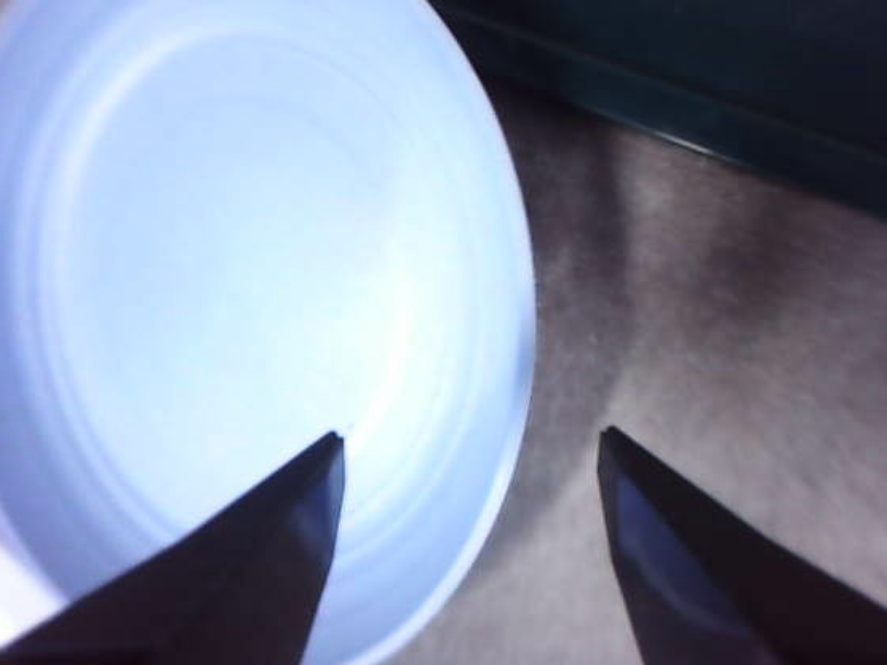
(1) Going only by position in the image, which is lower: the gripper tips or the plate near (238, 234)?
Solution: the gripper tips
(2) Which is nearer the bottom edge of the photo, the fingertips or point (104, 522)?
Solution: point (104, 522)
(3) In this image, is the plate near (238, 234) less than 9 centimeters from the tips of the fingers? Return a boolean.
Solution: false
